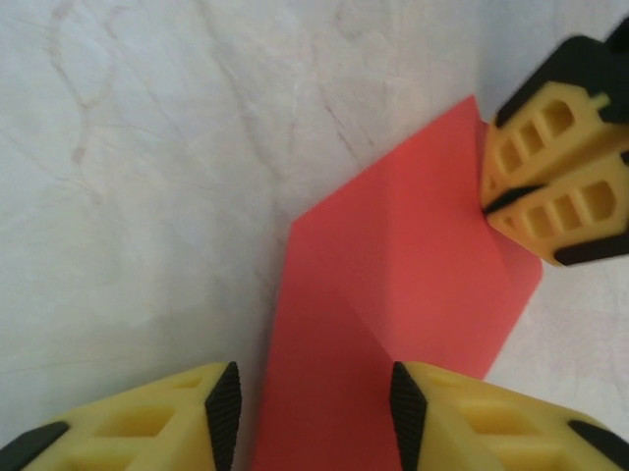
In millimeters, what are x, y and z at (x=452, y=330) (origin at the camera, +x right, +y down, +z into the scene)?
(53, 35, 144)

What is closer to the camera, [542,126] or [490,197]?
[542,126]

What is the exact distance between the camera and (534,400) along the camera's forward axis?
69mm

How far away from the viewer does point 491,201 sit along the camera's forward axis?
14.6cm

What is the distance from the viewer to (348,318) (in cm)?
11.7

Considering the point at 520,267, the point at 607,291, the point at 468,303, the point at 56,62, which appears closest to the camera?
the point at 56,62

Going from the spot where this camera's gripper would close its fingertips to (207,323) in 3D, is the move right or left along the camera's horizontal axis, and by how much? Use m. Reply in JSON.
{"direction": "left", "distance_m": 0.026}

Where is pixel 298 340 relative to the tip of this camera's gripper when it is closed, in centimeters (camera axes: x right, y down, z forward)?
(-0.5, -0.6, 1.5)

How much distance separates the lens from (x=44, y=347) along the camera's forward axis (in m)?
0.076

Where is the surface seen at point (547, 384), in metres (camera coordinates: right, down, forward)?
(0.115, 0.071, 0.184)

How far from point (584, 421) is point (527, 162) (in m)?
0.086

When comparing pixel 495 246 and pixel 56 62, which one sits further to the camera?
pixel 495 246

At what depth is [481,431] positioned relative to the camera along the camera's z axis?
2.82 inches

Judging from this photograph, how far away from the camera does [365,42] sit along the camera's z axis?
0.123 meters

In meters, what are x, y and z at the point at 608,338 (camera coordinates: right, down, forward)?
(0.174, 0.059, 0.223)

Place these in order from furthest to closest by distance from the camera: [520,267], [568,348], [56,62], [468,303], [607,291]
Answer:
[607,291]
[568,348]
[520,267]
[468,303]
[56,62]

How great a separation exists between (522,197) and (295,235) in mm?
83

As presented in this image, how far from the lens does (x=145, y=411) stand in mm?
70

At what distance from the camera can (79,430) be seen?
0.203 feet

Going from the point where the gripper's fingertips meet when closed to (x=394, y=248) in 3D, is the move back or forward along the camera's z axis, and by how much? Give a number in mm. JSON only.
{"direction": "forward", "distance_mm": 35}

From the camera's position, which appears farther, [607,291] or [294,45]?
[607,291]

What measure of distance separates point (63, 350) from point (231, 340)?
0.036m

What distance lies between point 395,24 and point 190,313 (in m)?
0.114

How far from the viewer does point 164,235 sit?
0.291 feet

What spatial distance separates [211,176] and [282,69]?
1.47 inches

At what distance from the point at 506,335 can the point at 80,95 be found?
17.2 cm

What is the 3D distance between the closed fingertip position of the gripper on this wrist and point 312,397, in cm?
1.8
